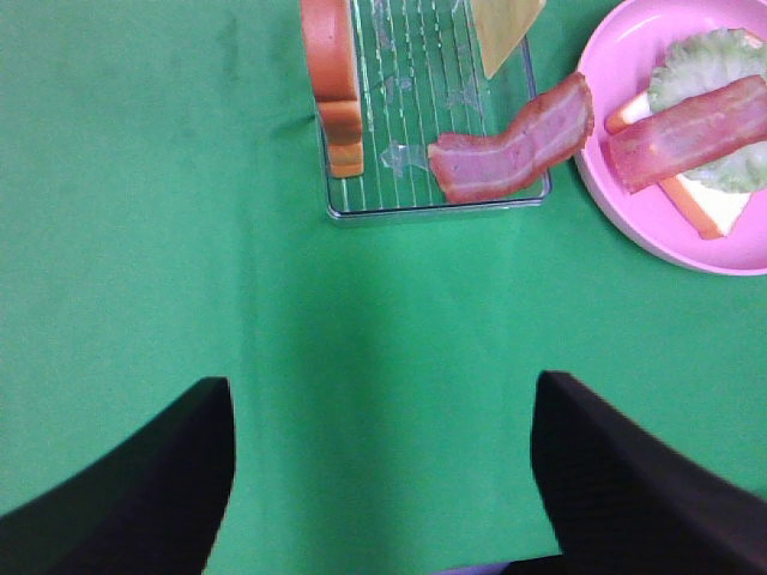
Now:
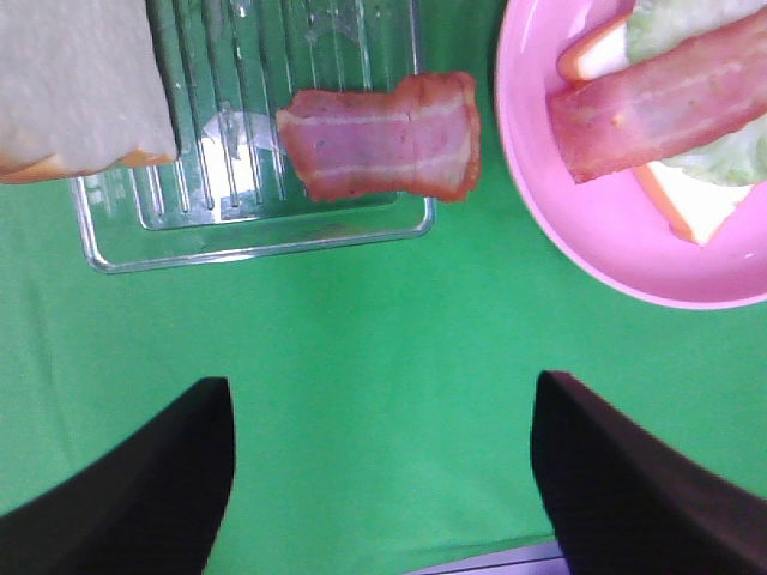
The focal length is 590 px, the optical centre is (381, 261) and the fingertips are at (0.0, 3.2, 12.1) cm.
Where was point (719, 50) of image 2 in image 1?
[708, 105]
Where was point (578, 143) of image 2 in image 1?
[628, 164]
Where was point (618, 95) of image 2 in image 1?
[651, 131]
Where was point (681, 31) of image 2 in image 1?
[681, 96]
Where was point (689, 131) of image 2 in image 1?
[700, 152]
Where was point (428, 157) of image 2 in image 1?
[546, 144]
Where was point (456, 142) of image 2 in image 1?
[573, 117]
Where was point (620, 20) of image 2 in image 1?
[642, 92]
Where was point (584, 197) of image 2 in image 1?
[634, 205]
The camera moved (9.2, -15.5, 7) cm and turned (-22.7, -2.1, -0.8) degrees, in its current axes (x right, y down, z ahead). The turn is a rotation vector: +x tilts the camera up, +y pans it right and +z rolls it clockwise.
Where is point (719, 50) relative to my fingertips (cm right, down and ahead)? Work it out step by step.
Match in image 1: (708, 105)
Lens distortion: small
With the camera's turn undone = (708, 105) rotated by (22.7, 2.1, 0.8) degrees = (818, -194)
Parallax in y = -194 - 50 = -244 px
Pixels from centre = -194 - 261 = -455 px
Depth = (focal length · move down - pixels from centre · move ahead) / parallax = (590 · (-15.5) - (-455) · 7) / (-244) = (-9145 - (-3185)) / (-244) = -5960 / (-244) = 24.4 cm
Right of the camera ≈ 13.8 cm
Down from the camera ≈ -8.6 cm
Offset = (right, down, depth) - fingertips = (13.8, -8.6, 24.4) - (0.0, 3.2, 12.1) = (13.8, -11.8, 12.3) cm
Would closing now pinch that exact spot? no
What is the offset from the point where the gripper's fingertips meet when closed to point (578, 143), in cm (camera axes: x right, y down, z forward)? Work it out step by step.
Match in image 1: (628, 164)
Lens distortion: small
With the camera's turn undone = (628, 164) rotated by (22.7, 2.1, 0.8) degrees = (701, -108)
Parallax in y = -108 - 143 = -251 px
Pixels from centre = -108 - 261 = -369 px
Depth = (focal length · move down - pixels from centre · move ahead) / parallax = (590 · (-15.5) - (-369) · 7) / (-251) = (-9145 - (-2583)) / (-251) = -6562 / (-251) = 26.1 cm
Right of the camera = (x - centre x) · depth / focal length = (578 - 381) · 26.1 / 590 = 8.7 cm
Down from the camera = (y - centre y) · depth / focal length = (143 - 261) · 26.1 / 590 = -5.2 cm
Offset = (right, down, depth) - fingertips = (8.7, -5.2, 26.1) - (0.0, 3.2, 12.1) = (8.7, -8.4, 14.0) cm
Would closing now pinch that exact spot? no
